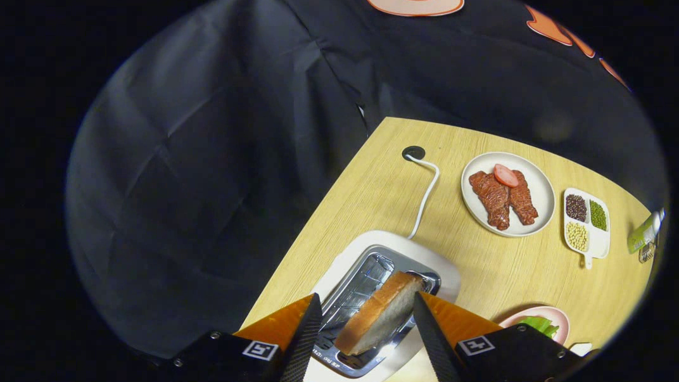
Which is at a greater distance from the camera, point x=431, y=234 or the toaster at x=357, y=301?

point x=431, y=234

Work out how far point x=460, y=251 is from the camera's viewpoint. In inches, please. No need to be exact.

11 inches

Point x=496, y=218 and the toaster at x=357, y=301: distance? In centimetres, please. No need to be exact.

28 centimetres

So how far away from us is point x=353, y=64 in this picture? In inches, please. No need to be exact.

26 inches

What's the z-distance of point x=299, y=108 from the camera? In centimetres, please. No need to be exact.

71 centimetres

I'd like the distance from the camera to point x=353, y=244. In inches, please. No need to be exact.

8 inches

